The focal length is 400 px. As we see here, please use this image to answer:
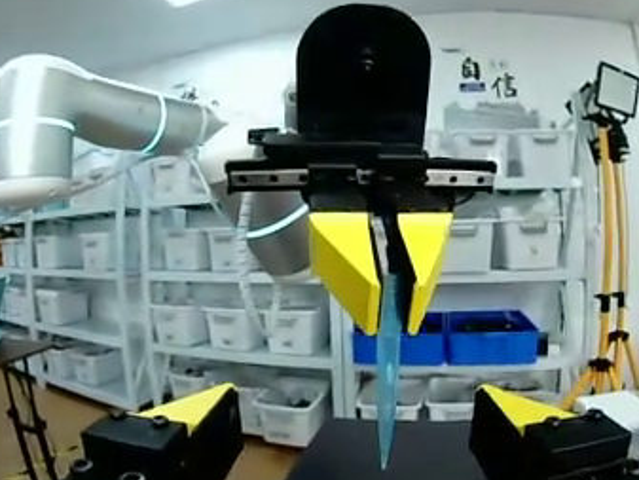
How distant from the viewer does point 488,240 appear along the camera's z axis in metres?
1.602

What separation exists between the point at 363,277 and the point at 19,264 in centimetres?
374.2

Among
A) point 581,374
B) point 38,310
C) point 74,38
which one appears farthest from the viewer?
point 38,310

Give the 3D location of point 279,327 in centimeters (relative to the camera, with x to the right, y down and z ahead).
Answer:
(-20.2, 43.2, 196.0)

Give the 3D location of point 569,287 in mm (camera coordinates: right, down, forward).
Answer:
(1388, 263, 1907)

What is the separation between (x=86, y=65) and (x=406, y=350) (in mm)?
3313

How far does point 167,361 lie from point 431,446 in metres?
2.230

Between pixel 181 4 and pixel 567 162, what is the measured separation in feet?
7.876

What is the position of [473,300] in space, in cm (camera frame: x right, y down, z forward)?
(89.0, 35.3, 219.1)

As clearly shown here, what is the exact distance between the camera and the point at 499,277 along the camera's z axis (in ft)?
5.288

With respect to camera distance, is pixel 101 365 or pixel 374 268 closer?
pixel 374 268

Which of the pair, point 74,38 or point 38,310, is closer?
point 74,38

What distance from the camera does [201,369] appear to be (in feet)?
7.694

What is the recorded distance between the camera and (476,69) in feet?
7.229

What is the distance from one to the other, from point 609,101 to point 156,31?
9.380 ft

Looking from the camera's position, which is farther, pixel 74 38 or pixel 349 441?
pixel 74 38

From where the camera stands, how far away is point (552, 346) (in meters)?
1.648

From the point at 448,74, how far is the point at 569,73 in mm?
818

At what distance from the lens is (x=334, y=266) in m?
0.132

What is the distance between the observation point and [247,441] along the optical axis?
2.019 metres

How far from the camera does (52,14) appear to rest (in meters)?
1.974

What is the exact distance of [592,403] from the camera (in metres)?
0.463

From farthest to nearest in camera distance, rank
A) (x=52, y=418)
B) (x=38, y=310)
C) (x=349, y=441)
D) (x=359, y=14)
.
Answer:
1. (x=38, y=310)
2. (x=52, y=418)
3. (x=349, y=441)
4. (x=359, y=14)
